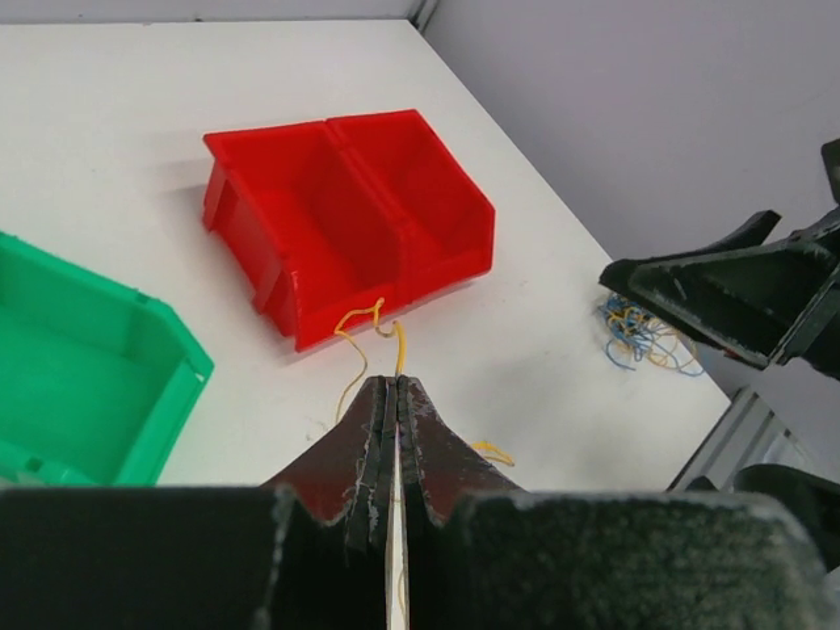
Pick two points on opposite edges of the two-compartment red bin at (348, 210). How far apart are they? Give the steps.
Actual size ≈ 18.1 cm
Edges: (309, 122), (387, 311)
Apparent size = √((387 - 309)² + (311 - 122)²) = 204 px
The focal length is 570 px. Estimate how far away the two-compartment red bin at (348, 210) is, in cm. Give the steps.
Depth = focal length × actual size / apparent size = 570 × 18.1 / 204 = 50.6 cm
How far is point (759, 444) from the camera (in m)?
0.685
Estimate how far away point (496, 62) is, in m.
0.836
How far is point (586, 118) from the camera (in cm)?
76.7
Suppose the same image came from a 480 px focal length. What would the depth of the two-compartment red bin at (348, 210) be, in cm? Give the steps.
Depth = focal length × actual size / apparent size = 480 × 18.1 / 204 = 42.6 cm
